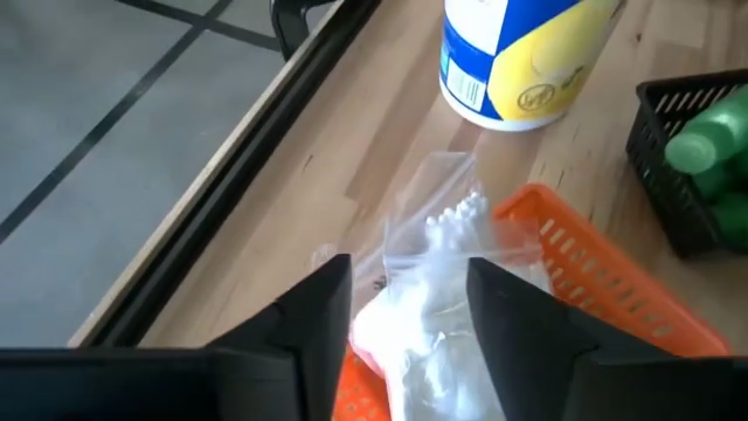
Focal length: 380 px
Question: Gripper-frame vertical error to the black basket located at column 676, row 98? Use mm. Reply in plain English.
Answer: The up/down offset of the black basket located at column 676, row 98 from the tool axis, in the gripper frame, is 43 mm up.

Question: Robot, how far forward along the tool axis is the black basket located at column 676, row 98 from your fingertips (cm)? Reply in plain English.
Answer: Along the gripper's pointing direction, the black basket located at column 676, row 98 lies ahead of the fingertips by 14.7 cm.

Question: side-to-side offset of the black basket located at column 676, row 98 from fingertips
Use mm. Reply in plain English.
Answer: With respect to the gripper tips, the lateral displacement of the black basket located at column 676, row 98 is 175 mm to the right.

